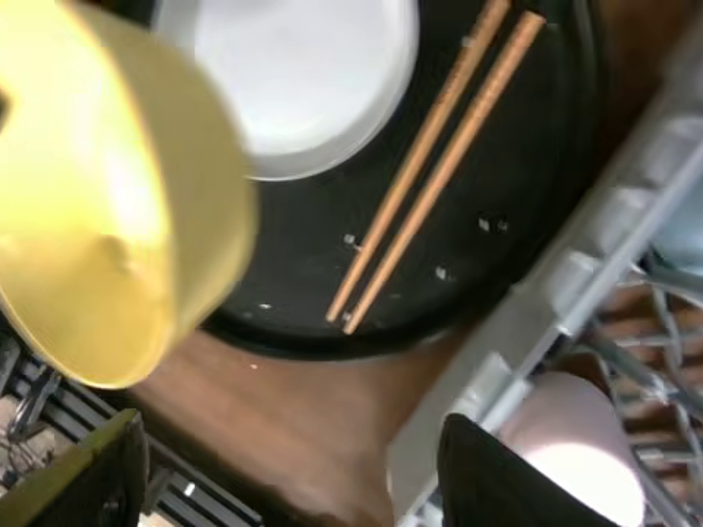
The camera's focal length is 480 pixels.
If objects are stored in an array ordered by image column, with index 0 at the left, which gets index 0: the pink cup at (567, 448) or the wooden chopsticks at (443, 169)?
(A) the wooden chopsticks
(B) the pink cup
A
Which of the wooden chopsticks at (443, 169) or the pink cup at (567, 448) could be slid left, as the camera sees it, without getting any closer to the other?
(A) the pink cup
(B) the wooden chopsticks
B
A graduated filter darkens the photo progressively toward its bottom edge. Which of the wooden chopsticks at (443, 169) or the pink cup at (567, 448) gets darkened more?
(A) the wooden chopsticks
(B) the pink cup
B
Cutting away the image from the top down, is the wooden chopsticks at (443, 169) gone before the pink cup at (567, 448)?
(A) yes
(B) no
A
